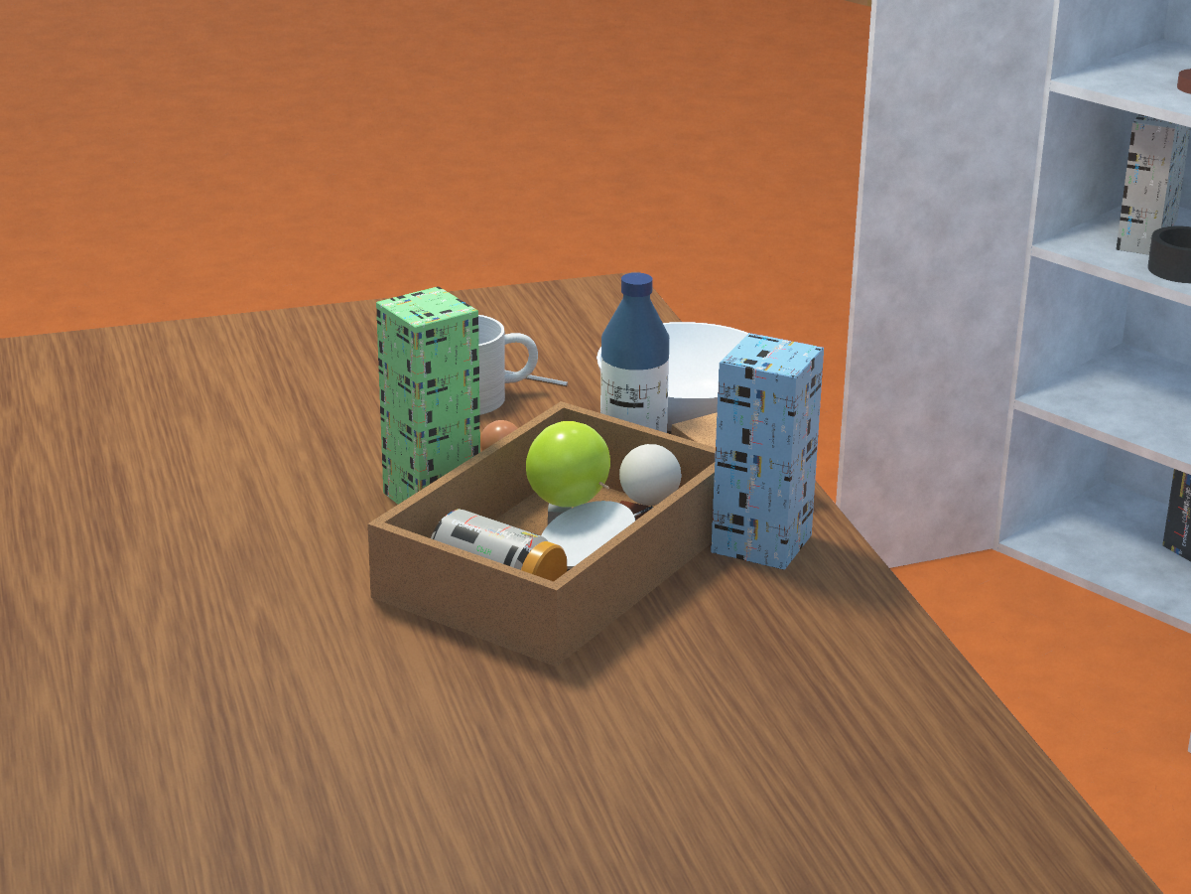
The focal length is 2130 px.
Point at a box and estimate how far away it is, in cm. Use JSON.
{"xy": [766, 449], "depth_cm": 189.8}
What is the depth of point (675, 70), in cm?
554.2
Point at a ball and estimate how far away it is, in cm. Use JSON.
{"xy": [649, 474], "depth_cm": 193.4}
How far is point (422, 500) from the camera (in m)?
1.902
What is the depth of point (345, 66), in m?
5.538
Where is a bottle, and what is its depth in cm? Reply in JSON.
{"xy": [635, 359], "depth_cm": 203.6}
